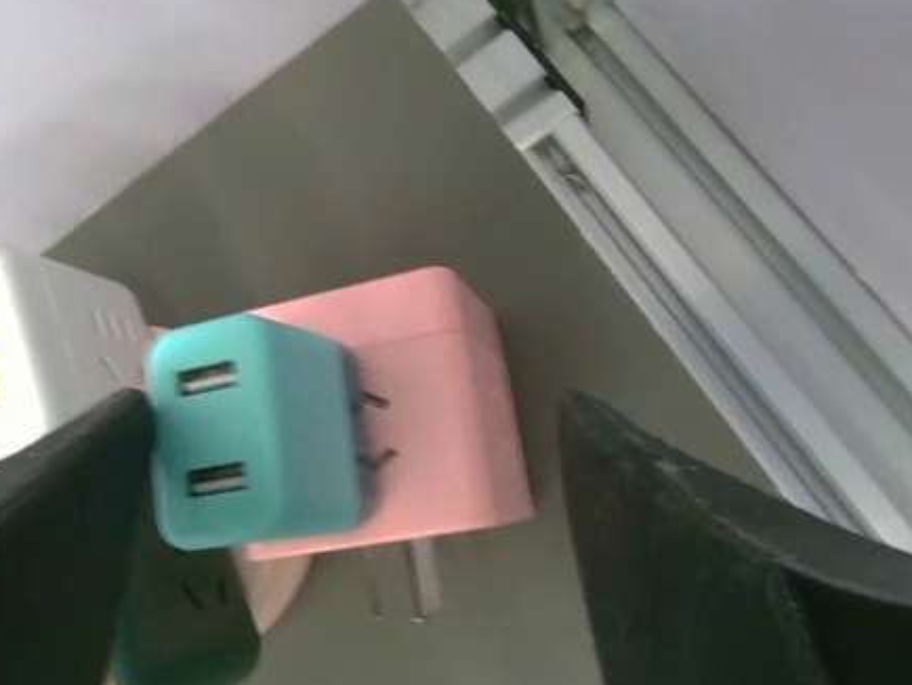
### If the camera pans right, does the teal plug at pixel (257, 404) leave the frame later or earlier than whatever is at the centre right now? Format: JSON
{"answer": "earlier"}

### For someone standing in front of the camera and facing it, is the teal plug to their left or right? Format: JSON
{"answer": "right"}

